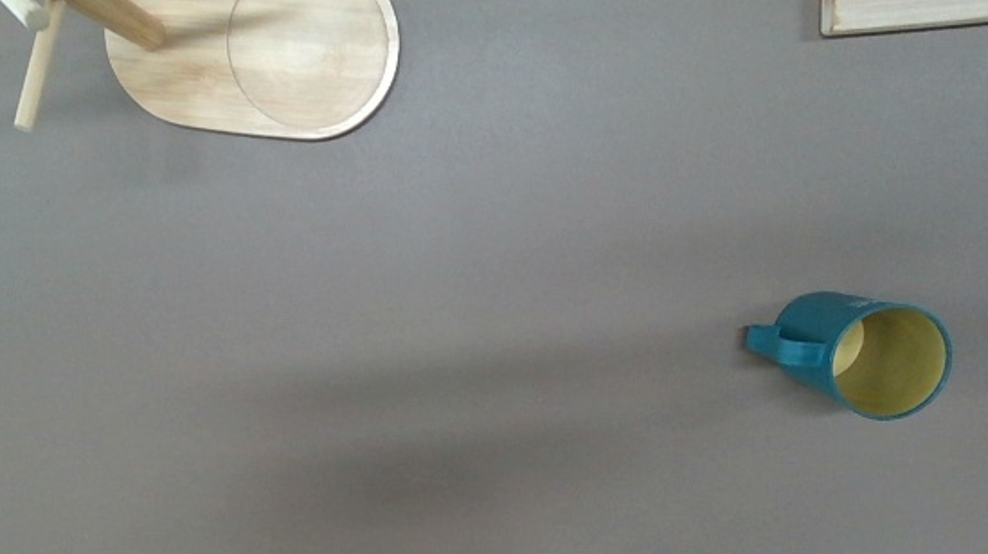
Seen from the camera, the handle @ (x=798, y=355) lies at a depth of 481 millimeters.
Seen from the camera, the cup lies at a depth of 547 millimeters.
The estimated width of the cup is 71 millimeters.
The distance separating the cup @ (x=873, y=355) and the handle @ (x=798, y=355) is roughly 117 millimeters.
